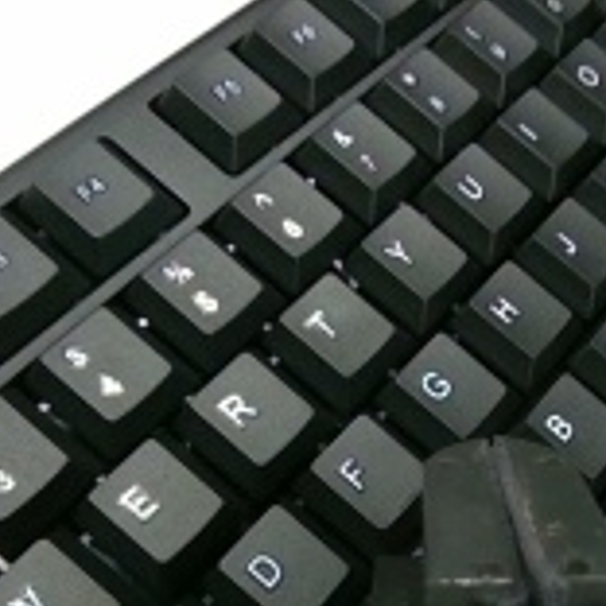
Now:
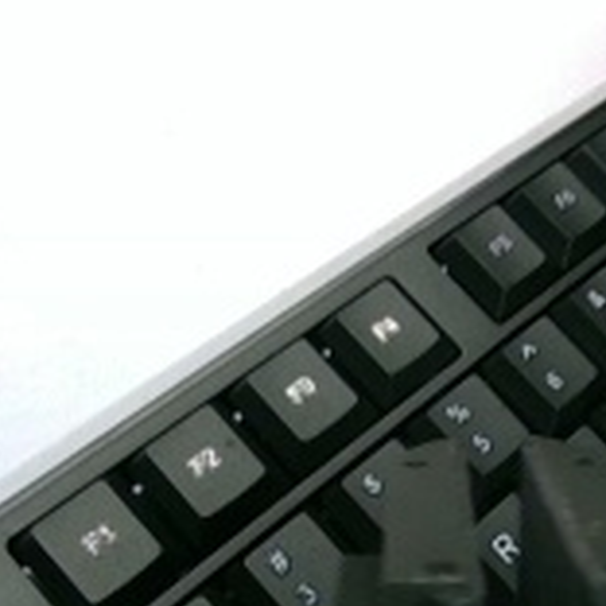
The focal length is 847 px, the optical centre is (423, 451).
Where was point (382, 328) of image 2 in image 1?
[87, 189]
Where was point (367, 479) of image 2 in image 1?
[71, 352]
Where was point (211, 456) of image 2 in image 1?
out of view
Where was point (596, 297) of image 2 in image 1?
[342, 136]
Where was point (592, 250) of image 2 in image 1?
[343, 89]
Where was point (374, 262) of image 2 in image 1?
[84, 121]
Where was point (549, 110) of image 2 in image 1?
out of view
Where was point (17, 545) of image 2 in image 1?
out of view
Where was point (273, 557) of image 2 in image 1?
out of view
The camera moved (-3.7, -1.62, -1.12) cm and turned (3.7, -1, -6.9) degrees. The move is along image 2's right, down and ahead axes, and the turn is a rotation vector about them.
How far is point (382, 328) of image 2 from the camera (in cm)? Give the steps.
Same point in image 1: (87, 189)
Lens distortion: small
With the camera's turn undone = (87, 189) rotated by (-3.7, 1, 6.9) degrees = (140, 213)
Disparity in x = 140 - 382 = -242 px
Pixels from centre = 140 - 423 = -283 px
Depth = (focal length * move right - pixels from centre * move ahead) / disparity = (847 * (-3.7) - (-283) * (-1.12)) / (-242) = (-3133.9 - 316.96) / (-242) = -3450.86 / (-242) = 14.3 cm
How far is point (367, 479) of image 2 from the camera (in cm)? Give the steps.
Same point in image 1: (71, 352)
Lens distortion: small
With the camera's turn undone = (71, 352) rotated by (-3.7, 1, 6.9) degrees = (101, 367)
Disparity in x = 101 - 367 = -266 px
Pixels from centre = 101 - 423 = -322 px
Depth = (focal length * move right - pixels from centre * move ahead) / disparity = (847 * (-3.7) - (-322) * (-1.12)) / (-266) = (-3133.9 - 360.64) / (-266) = -3494.54 / (-266) = 13.1 cm
